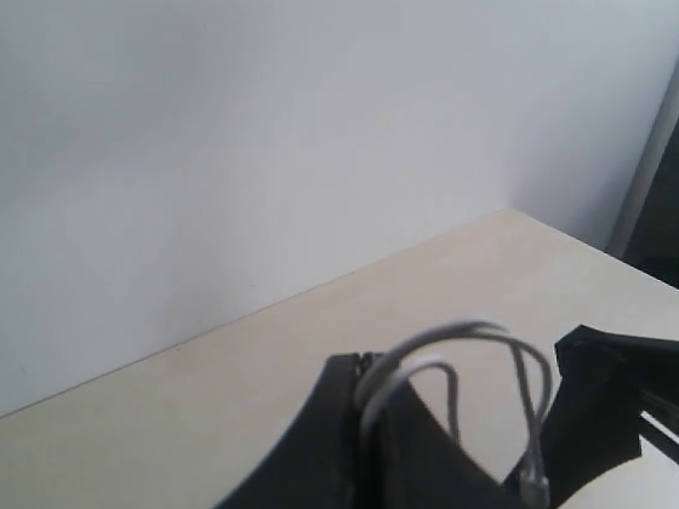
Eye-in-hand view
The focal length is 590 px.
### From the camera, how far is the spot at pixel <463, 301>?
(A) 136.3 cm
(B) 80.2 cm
(B) 80.2 cm

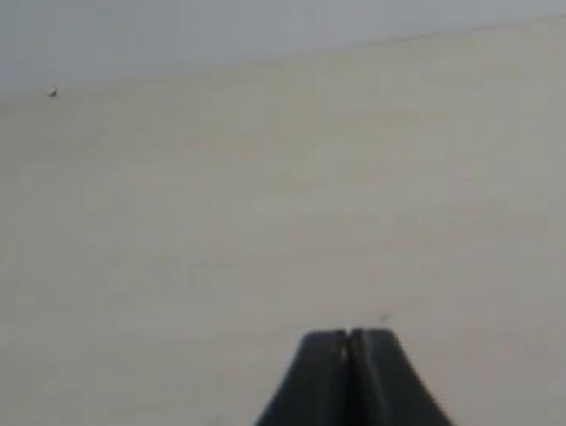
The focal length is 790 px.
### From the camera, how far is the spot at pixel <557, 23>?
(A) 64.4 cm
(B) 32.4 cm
(A) 64.4 cm

